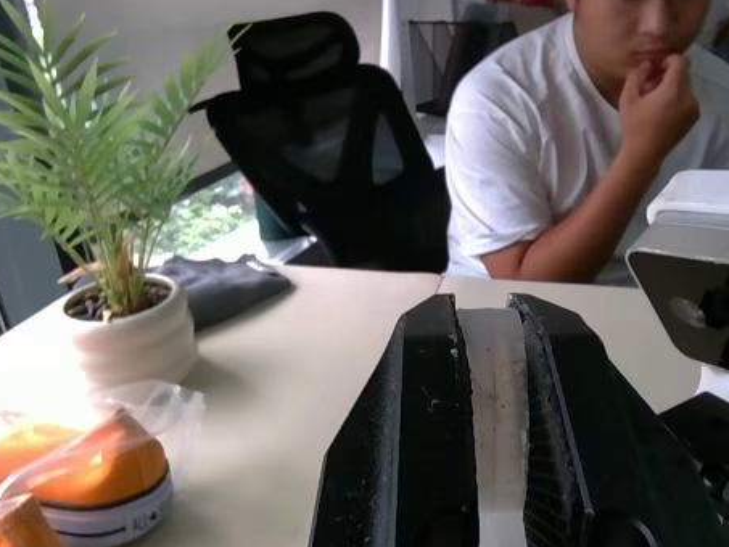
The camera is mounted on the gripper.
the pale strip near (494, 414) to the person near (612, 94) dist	0.828 m
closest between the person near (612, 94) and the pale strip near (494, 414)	the pale strip
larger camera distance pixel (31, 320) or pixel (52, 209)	pixel (31, 320)
